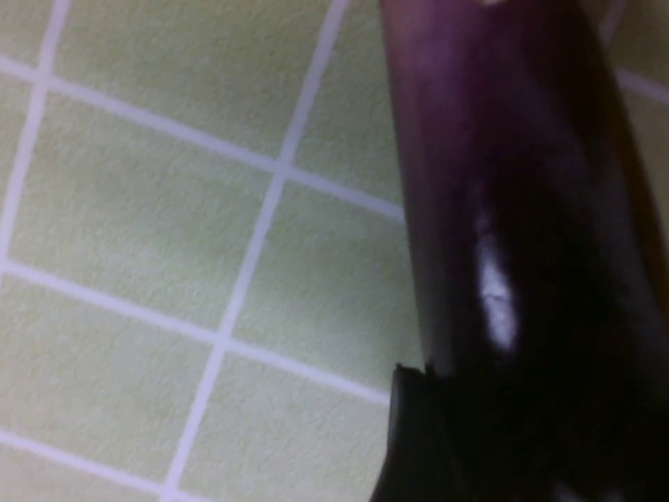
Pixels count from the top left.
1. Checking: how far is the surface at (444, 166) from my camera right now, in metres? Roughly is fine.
0.10 metres
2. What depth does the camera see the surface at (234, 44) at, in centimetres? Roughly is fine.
12 centimetres
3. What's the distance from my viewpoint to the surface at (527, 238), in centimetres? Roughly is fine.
10 centimetres
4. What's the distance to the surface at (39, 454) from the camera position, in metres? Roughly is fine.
0.13 metres
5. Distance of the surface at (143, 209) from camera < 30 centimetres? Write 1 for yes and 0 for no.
1
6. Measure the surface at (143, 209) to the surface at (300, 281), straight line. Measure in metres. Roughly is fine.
0.03 metres
